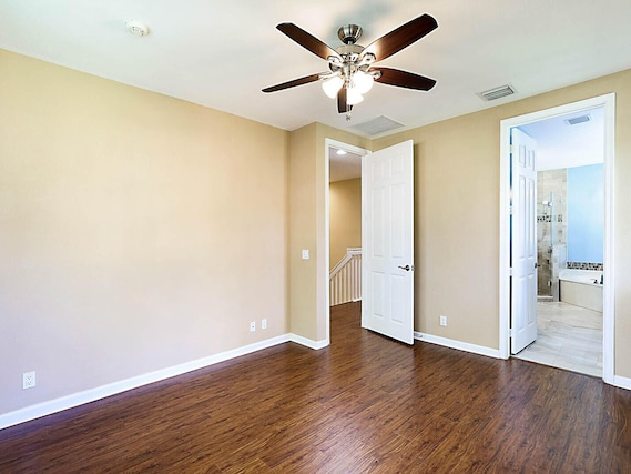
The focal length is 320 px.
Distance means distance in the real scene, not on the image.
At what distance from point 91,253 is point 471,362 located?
12.6 feet

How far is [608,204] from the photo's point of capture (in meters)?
2.88

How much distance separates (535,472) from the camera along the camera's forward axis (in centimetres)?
188

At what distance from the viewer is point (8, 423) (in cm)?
240

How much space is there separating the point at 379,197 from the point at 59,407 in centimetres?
395

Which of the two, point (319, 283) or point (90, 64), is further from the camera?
point (319, 283)

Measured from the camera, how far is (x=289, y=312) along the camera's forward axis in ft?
14.1

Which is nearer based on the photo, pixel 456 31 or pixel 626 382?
pixel 456 31

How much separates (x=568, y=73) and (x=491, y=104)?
74cm

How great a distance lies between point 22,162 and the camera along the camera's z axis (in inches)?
97.5

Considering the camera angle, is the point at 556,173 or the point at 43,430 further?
the point at 556,173

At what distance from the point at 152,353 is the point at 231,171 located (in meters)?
2.05

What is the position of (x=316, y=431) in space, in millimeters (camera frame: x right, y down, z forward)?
(9, 1382, 2304)

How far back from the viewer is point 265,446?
7.05 feet

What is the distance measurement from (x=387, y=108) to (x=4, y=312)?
12.6 feet

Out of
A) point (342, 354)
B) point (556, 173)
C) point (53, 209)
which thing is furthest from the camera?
point (556, 173)

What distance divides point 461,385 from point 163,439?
249 centimetres

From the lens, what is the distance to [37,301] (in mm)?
2525

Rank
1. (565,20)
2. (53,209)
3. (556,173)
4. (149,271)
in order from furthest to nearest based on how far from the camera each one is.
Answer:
(556,173)
(149,271)
(53,209)
(565,20)

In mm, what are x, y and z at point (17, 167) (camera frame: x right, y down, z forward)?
(-2240, -524, 2452)

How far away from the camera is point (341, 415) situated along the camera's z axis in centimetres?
250

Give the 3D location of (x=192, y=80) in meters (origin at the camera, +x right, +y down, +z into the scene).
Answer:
(-1.10, -1.40, 2.91)

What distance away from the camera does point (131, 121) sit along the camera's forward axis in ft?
9.81
